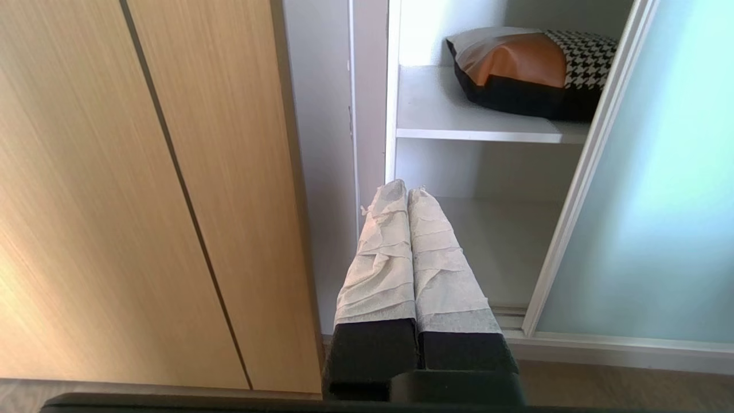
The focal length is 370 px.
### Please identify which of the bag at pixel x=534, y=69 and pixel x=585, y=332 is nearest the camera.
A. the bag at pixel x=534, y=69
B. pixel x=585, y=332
A. the bag at pixel x=534, y=69

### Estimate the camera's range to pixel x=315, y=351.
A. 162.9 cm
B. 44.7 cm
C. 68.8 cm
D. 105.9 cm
C. 68.8 cm

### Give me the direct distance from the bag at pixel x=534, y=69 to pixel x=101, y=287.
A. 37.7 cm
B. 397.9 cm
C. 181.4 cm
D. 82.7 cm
D. 82.7 cm

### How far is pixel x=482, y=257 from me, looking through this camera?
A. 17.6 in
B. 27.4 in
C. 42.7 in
C. 42.7 in

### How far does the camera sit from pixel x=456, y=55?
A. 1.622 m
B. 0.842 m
B. 0.842 m

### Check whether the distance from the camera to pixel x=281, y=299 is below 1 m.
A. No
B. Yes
B. Yes

